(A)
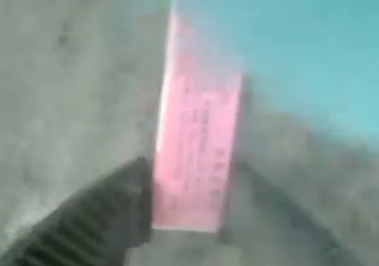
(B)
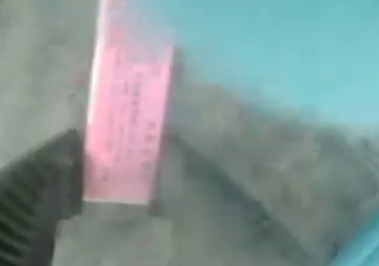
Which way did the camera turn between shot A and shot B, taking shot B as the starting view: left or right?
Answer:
Left
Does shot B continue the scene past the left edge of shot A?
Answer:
No
